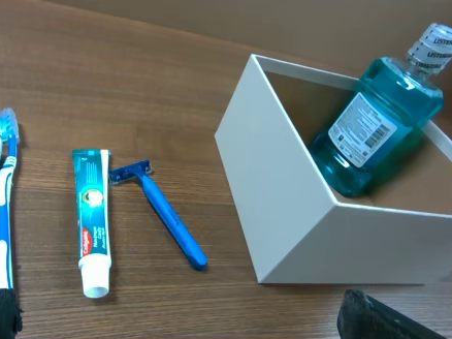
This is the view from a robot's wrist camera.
Compared with the jaws, the toothpaste tube at <91, 159> is off to the left.
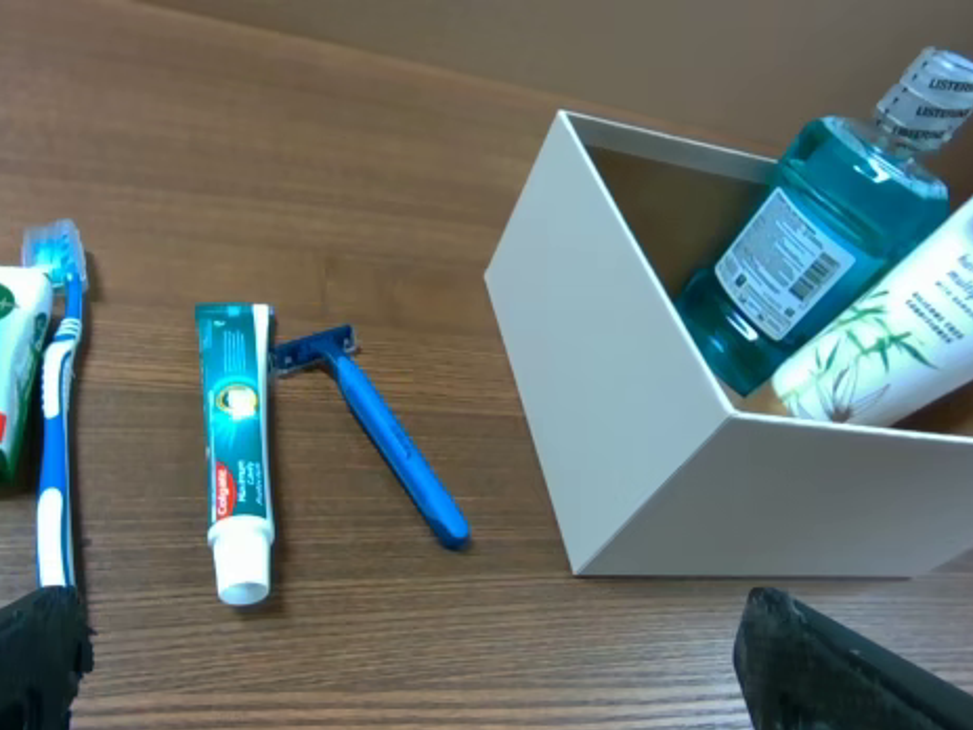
Compared with the jaws, the toothpaste tube at <233, 326> is off to the left.
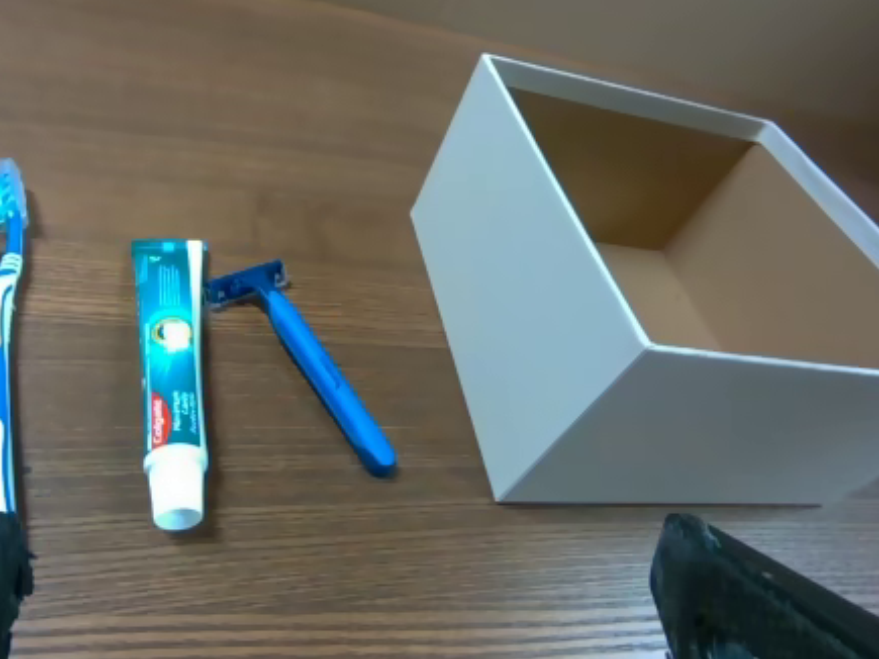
Compared with the jaws, the toothpaste tube at <168, 263> is off to the left.
